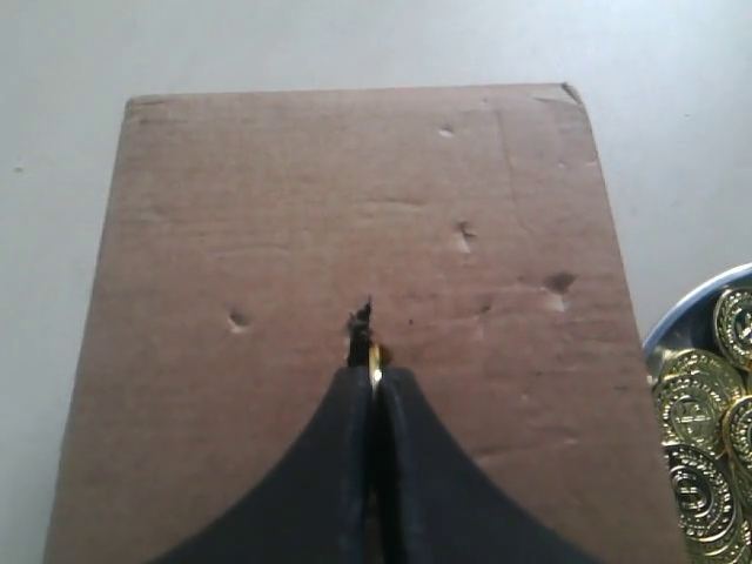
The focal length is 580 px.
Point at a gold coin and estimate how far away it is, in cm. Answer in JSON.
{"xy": [732, 316], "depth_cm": 23.5}
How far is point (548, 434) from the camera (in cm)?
13.0
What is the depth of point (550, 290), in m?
0.144
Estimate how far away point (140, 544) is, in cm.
12.2
